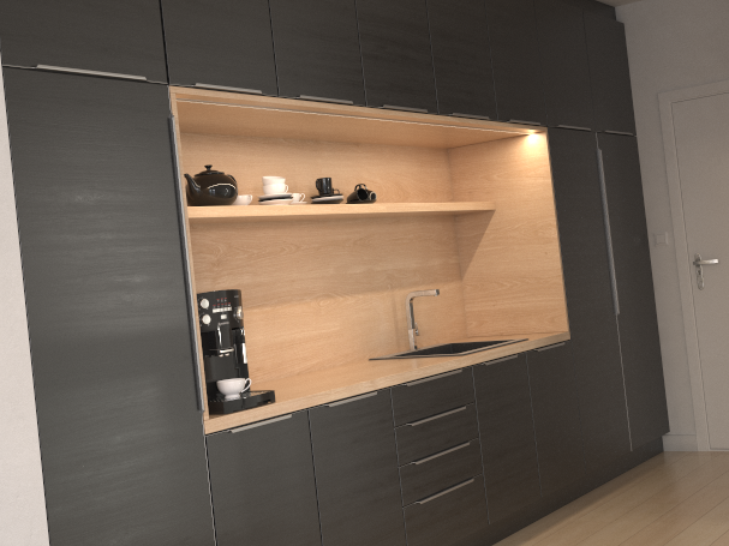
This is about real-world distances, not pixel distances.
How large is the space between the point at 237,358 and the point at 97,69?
110 centimetres

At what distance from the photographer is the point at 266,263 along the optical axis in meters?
4.49

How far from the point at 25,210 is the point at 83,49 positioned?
20.6 inches

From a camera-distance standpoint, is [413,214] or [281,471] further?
[413,214]

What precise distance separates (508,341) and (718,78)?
2174 millimetres

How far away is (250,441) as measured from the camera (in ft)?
11.4

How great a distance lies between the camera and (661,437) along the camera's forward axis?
6391 mm

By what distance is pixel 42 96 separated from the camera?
292 centimetres

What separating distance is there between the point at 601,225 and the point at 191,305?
3.16m

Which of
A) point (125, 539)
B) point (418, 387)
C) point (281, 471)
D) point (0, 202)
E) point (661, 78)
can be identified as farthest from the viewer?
point (661, 78)

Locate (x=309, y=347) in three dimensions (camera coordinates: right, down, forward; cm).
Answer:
(-24, 33, 467)

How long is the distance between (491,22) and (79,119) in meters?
2.58

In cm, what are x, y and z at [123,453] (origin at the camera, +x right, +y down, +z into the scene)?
(-68, 51, 304)

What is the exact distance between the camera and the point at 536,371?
5081 mm

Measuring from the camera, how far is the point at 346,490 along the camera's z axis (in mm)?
3841

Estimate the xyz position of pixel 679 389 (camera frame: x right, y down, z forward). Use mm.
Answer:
(1874, 693, 6341)

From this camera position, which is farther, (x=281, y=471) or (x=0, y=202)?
(x=281, y=471)

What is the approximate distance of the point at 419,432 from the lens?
425 cm

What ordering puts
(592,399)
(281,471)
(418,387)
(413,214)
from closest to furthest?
(281,471)
(418,387)
(413,214)
(592,399)

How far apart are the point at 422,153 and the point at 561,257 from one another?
2.95 feet

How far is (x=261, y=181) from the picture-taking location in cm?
451

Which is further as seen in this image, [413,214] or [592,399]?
[592,399]

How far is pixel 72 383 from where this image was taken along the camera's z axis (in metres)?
2.92
